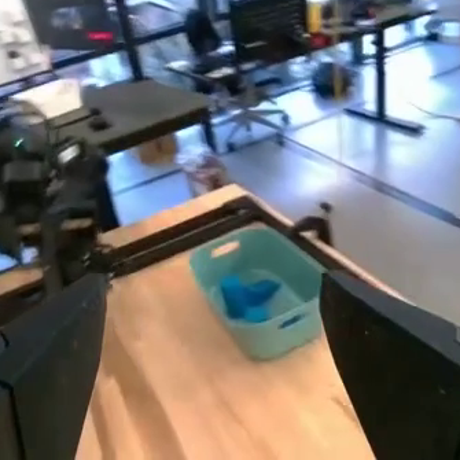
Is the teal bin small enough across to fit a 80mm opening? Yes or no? no
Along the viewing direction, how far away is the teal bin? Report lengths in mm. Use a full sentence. From where the picture was taken, the teal bin is about 735mm away.
